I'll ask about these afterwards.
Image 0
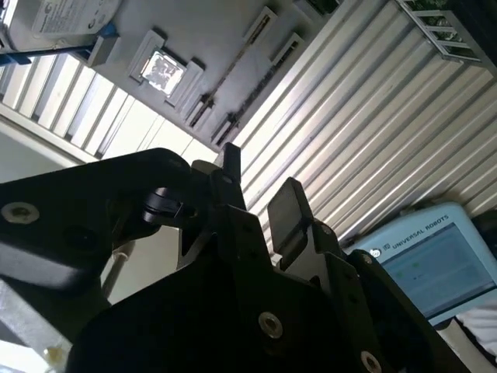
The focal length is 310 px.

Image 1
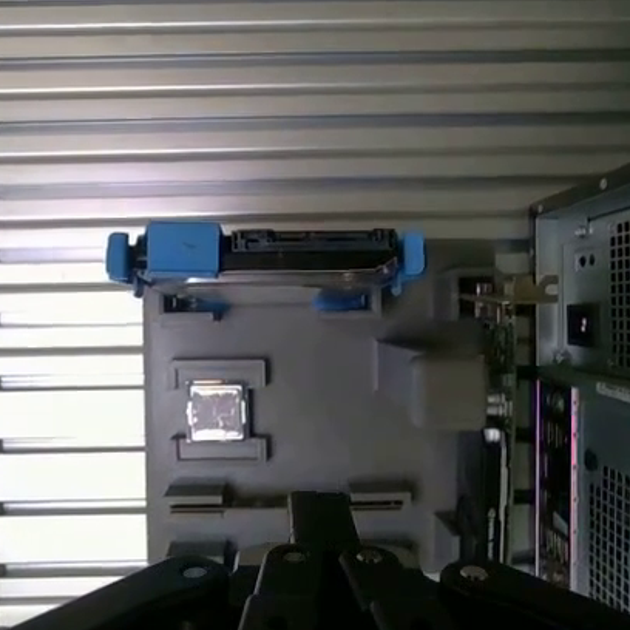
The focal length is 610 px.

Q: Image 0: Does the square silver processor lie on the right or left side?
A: Left.
